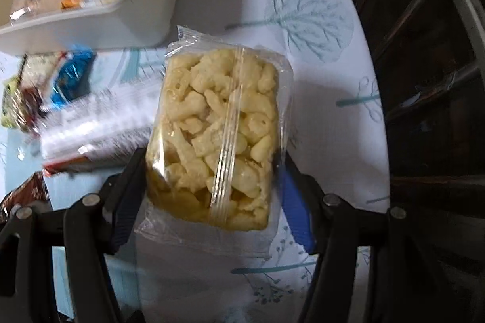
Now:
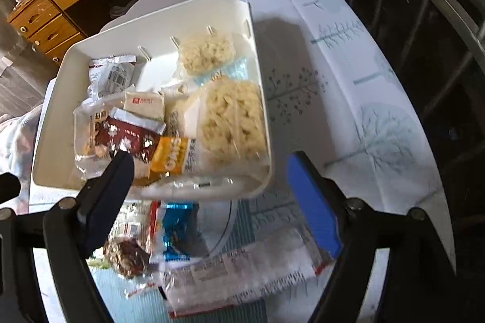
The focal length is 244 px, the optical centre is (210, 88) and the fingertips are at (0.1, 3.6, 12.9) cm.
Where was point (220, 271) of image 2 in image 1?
[84, 112]
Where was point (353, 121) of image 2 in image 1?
out of view
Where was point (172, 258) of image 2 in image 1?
[59, 105]
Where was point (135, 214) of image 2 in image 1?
[44, 65]
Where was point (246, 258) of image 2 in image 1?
[110, 100]
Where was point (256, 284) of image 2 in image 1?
[110, 131]
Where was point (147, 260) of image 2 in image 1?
[39, 107]
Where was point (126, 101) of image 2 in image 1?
out of view
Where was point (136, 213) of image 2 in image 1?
[45, 64]
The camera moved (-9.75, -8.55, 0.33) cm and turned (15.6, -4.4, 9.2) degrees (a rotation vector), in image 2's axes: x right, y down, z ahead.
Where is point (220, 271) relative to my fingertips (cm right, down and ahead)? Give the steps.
In image 1: (84, 112)
Lens distortion: too large to triangulate
Depth by eye ~ 18.2 cm
Right of the camera ~ 0.9 cm
Down from the camera ~ 17.3 cm
Offset = (right, down, depth) - fingertips = (0.9, 17.3, 18.2) - (0.1, 3.6, 12.9) = (0.8, 13.7, 5.3) cm
Between the fingers? no
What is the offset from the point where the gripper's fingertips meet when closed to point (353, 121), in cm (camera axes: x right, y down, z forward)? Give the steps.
In image 1: out of view, so can't triangulate
Depth by eye ~ 25.3 cm
Right of the camera ~ 17.1 cm
Down from the camera ~ 4.0 cm
Offset = (right, down, depth) - fingertips = (17.1, 4.0, 25.3) - (0.1, 3.6, 12.9) = (17.0, 0.4, 12.4) cm
Between the fingers? no
